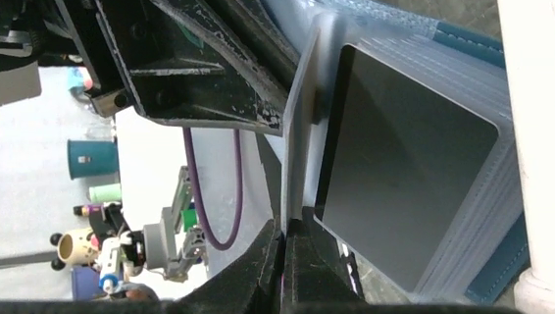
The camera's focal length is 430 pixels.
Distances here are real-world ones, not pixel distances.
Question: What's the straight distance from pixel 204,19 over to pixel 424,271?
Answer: About 11.9 centimeters, straight-line.

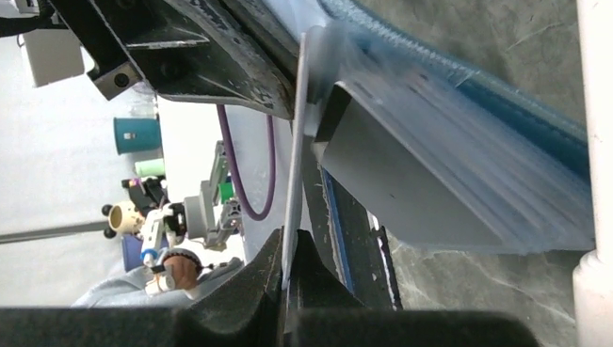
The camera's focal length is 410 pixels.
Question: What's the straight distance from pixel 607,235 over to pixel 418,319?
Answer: About 5.8 centimeters, straight-line.

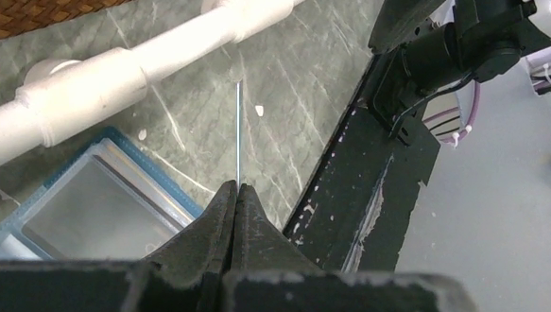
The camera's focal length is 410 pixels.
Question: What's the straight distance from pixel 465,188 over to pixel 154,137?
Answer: About 38.4 centimeters, straight-line.

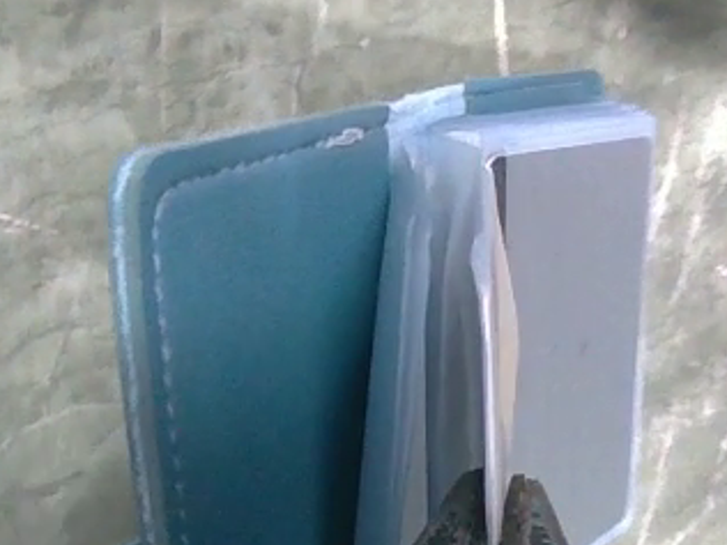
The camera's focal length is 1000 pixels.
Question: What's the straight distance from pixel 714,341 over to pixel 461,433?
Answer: About 15.0 centimeters, straight-line.

